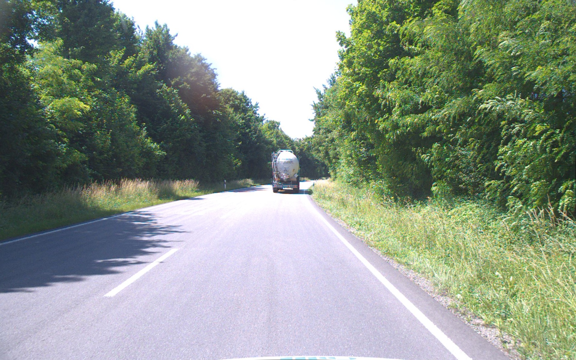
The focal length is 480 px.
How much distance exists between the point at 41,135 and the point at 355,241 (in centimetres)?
1588

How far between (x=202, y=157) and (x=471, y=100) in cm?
3960

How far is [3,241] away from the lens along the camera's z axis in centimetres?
1117

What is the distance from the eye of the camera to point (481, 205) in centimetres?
1403

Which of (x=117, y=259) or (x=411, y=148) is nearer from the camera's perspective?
(x=117, y=259)

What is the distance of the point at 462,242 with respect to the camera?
943 cm

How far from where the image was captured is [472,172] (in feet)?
48.7

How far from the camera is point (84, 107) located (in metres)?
25.1

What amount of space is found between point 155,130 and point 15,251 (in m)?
36.4

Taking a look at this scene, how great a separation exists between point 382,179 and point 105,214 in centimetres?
1639

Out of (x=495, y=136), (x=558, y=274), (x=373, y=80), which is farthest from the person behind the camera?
(x=373, y=80)

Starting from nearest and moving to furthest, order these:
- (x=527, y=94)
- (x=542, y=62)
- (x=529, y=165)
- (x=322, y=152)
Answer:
(x=542, y=62) < (x=529, y=165) < (x=527, y=94) < (x=322, y=152)

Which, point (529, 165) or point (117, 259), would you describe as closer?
point (117, 259)

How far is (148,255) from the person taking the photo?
30.9 ft

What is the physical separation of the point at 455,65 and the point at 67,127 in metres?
20.7

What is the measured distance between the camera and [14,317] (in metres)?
5.33

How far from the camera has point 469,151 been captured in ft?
47.5

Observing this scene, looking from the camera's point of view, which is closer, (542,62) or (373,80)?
(542,62)

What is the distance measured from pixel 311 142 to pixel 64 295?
2720 inches

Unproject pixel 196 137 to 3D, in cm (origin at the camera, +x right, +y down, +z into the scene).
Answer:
(-949, -374, 4785)

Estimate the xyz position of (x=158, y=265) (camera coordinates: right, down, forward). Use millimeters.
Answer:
(-2300, 1458, 8326)

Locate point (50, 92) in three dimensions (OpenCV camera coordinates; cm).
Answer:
(-1232, -408, 2463)

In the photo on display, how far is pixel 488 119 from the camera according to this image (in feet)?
40.4
